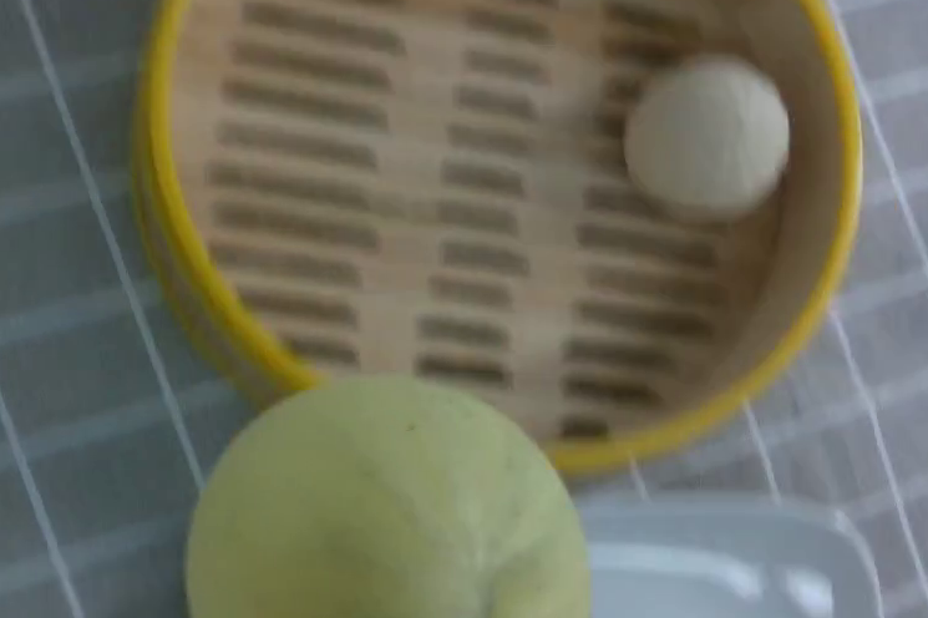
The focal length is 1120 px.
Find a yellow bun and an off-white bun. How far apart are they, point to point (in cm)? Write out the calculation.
Yellow bun: at (384, 532), depth: about 10.7 cm
Off-white bun: at (710, 123), depth: about 34.7 cm
Difference in the image plane: about 14.2 cm
Depth difference = 34.7 - 10.7 = 24.0 cm
Distance = sqrt(difference in the image plane^2 + depth difference^2) = sqrt(14.2^2 + 24.0^2) = 27.9 cm
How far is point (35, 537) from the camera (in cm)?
34.1
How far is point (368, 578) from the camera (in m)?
0.11
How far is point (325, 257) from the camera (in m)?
0.34
